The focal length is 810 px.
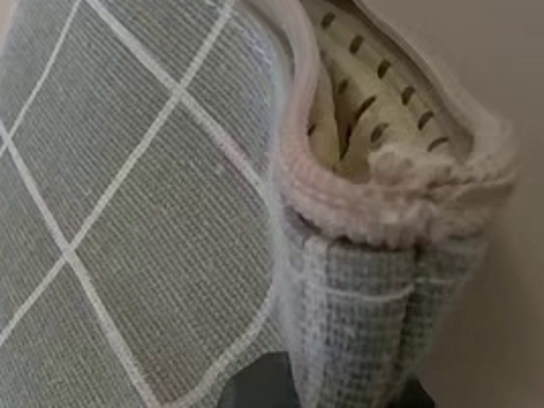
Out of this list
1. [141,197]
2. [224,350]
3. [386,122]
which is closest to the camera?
[386,122]

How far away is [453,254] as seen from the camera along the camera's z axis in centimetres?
6.4

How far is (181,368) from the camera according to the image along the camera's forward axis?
0.118 metres

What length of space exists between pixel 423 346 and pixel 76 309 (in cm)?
9.5

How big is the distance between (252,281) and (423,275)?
0.050 metres

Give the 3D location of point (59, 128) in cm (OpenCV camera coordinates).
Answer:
(-4.6, -1.6, 17.4)

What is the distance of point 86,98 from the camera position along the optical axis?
0.166 m

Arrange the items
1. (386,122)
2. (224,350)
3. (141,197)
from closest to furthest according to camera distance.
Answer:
(386,122) → (224,350) → (141,197)

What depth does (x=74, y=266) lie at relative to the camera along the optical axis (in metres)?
0.154

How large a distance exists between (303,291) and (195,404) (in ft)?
0.177

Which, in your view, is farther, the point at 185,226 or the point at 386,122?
the point at 185,226

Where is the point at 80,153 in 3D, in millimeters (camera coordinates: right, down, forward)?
(-39, -10, 164)

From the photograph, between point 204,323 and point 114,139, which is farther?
point 114,139

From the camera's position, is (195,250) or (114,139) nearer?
(195,250)

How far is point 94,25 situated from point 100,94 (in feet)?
0.051

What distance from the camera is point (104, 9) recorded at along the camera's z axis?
0.164 m

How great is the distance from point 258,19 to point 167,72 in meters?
0.028

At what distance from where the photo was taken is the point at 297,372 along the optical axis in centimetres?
7.1

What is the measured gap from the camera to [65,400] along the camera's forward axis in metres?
0.141

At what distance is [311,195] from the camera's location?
6.4cm

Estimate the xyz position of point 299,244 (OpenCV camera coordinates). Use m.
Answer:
(0.002, 0.003, 0.065)

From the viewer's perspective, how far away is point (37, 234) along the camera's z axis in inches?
6.72

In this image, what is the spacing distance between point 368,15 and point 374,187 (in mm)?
58
